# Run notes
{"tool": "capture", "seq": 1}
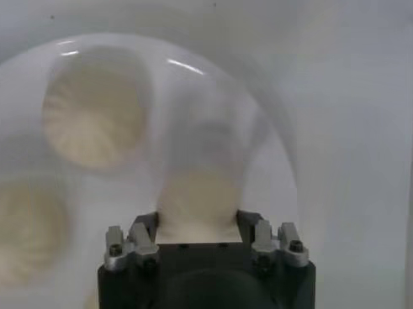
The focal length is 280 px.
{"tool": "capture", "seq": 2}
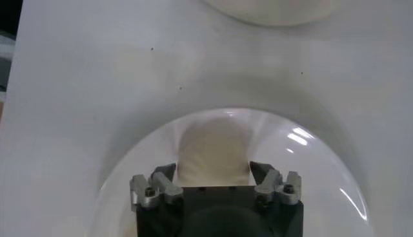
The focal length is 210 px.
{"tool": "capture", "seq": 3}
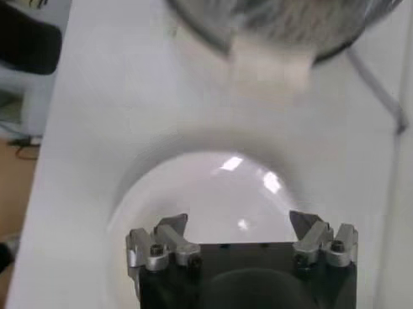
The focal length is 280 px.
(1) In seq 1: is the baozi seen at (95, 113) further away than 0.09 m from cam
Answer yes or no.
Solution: Yes.
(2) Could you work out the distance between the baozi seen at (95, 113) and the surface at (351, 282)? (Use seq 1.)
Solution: 0.313 m.
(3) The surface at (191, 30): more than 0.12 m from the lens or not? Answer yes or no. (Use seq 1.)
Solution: Yes.
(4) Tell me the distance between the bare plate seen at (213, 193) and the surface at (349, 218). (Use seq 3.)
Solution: 0.246 m.
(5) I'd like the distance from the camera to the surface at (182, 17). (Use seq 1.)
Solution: 0.271 m.
